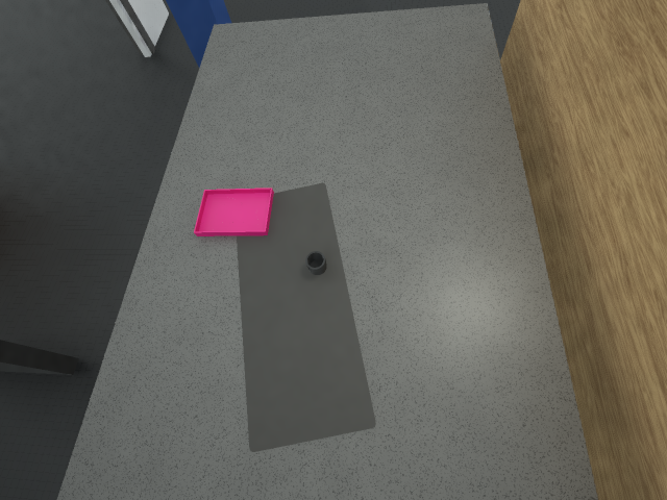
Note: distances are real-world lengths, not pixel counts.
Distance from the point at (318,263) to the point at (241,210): 22 centimeters
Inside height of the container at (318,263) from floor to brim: 3 centimeters
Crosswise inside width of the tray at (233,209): 10 centimeters
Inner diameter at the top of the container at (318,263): 3 centimeters
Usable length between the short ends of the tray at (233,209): 15 centimeters
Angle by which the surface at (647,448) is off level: 90 degrees
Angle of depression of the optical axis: 63 degrees
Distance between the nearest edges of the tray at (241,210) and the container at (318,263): 11 centimeters
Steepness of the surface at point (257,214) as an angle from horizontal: 0 degrees
